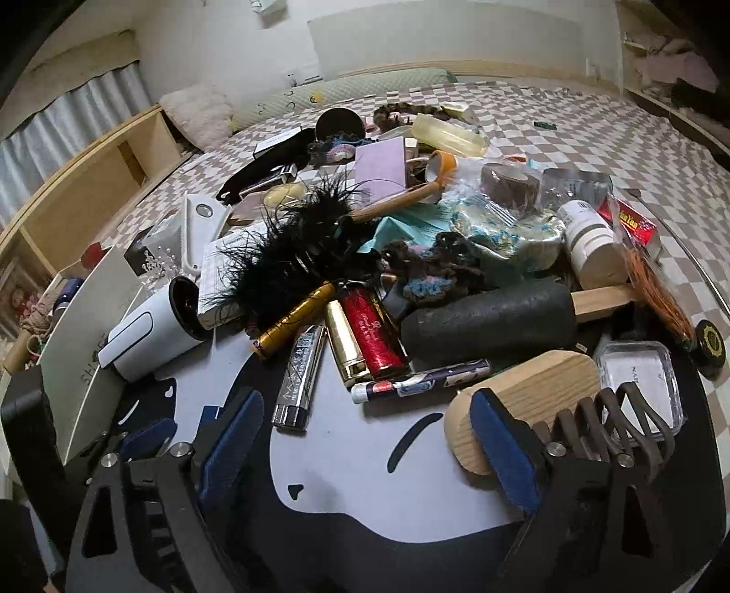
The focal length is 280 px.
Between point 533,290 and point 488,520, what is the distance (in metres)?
0.133

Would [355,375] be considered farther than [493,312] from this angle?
Yes

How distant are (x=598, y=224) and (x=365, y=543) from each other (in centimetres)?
25.9

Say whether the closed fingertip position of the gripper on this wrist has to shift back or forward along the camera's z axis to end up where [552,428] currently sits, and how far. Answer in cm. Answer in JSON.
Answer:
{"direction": "back", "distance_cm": 2.6}

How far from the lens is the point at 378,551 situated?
11.1 centimetres

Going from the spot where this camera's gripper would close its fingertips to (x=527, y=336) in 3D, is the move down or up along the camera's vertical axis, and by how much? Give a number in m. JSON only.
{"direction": "up", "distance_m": 0.023}

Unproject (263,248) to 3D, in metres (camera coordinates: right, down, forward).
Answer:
(-0.084, -0.053, 0.214)

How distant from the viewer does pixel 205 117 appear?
751 mm

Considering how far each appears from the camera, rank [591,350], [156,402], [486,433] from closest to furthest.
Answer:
1. [486,433]
2. [591,350]
3. [156,402]

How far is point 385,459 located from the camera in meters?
0.147

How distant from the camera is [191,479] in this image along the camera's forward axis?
5.7 centimetres

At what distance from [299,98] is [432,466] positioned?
119.7 centimetres

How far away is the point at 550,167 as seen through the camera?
0.593ft

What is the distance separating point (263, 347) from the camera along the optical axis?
19.8cm

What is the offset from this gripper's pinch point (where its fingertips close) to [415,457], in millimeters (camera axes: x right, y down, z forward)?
(26, 45, 15)

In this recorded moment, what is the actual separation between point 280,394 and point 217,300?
10.7 cm

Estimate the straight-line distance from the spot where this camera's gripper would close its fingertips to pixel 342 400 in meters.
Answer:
0.055

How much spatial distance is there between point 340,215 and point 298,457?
183 millimetres

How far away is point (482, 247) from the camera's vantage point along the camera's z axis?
169 millimetres

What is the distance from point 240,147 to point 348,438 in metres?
0.927

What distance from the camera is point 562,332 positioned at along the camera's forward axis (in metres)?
0.135

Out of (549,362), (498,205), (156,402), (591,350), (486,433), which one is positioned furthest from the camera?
(156,402)

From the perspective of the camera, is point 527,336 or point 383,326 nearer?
point 527,336

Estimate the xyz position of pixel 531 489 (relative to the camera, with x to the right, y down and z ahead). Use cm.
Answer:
(4.5, 4.8, 5.6)

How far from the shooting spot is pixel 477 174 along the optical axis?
22.7 cm

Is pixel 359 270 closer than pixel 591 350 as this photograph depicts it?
No

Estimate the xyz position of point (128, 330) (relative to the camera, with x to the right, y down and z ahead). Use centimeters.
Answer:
(-22.9, 1.6, 19.8)
